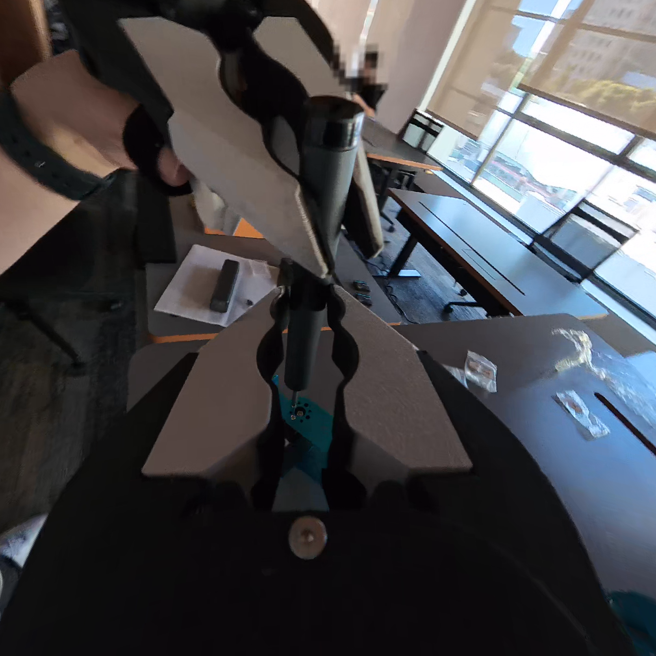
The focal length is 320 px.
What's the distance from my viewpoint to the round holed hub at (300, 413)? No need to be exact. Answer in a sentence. The camera is separated from the round holed hub at (300, 413) by 9 inches.
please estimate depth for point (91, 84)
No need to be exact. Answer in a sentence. From the lens, point (91, 84) is about 5 inches away.
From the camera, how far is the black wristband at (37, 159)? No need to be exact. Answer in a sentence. The camera sees the black wristband at (37, 159) at a depth of 6 inches.
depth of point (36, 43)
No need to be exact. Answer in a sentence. From the lens, point (36, 43) is about 76 inches away.
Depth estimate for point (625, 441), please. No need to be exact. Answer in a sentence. From the viewpoint of this photo, point (625, 441) is 17 inches away.
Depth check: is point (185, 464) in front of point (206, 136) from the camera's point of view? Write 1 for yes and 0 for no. 1
